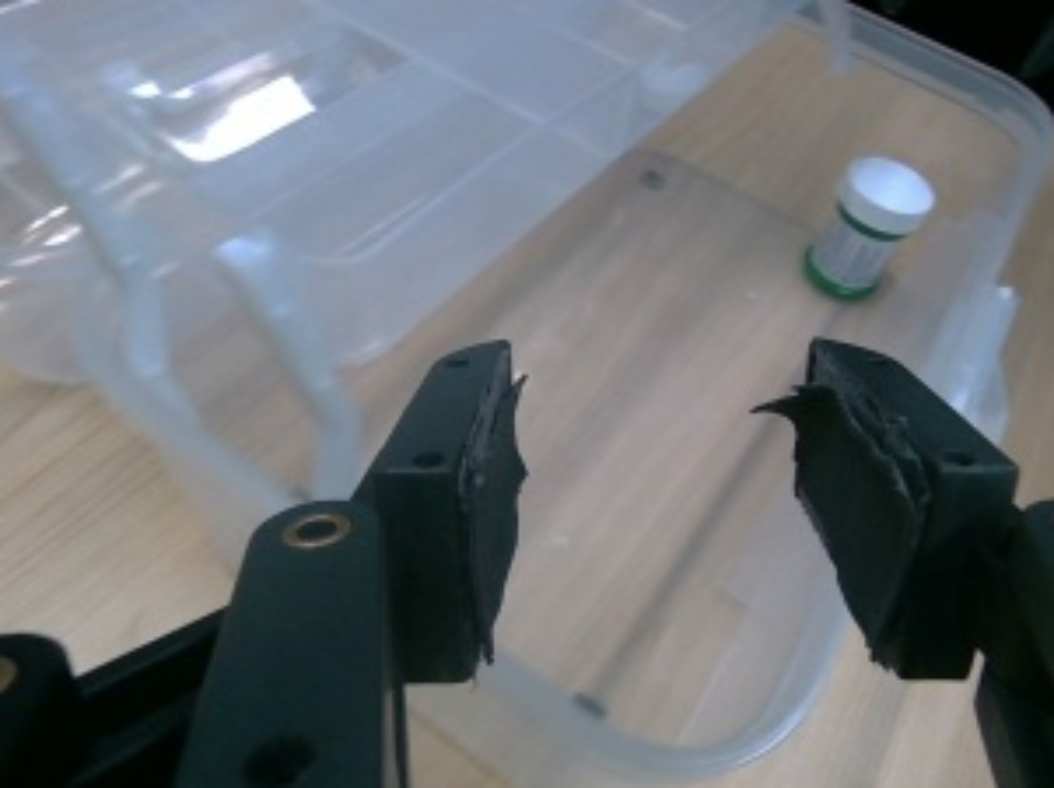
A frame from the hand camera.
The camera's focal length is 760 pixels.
Question: will need to grip the white cap at <887, 197>, how wide is it
Give it in cm. Tell me briefly.
Answer: The white cap at <887, 197>: about 3.9 cm.

Question: In this picture, how far from the camera is the white cap at <887, 197> (cm)? Tell me briefly.
Answer: Approximately 33.2 cm.

